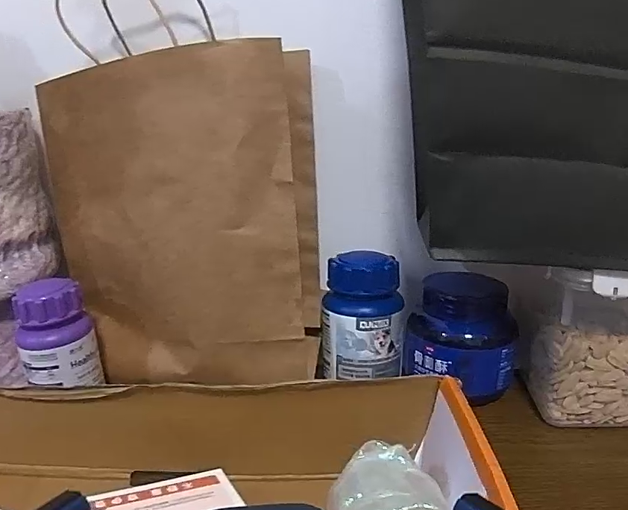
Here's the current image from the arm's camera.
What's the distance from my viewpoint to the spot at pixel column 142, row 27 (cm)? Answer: 42.2 centimetres
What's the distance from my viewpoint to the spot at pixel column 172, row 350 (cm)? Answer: 40.7 centimetres
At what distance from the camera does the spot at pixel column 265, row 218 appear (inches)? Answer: 15.1 inches
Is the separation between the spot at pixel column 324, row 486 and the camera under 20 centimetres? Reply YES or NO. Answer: NO
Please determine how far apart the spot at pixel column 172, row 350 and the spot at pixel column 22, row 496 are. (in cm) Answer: 15.9 centimetres
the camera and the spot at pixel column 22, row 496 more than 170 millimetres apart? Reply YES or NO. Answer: YES
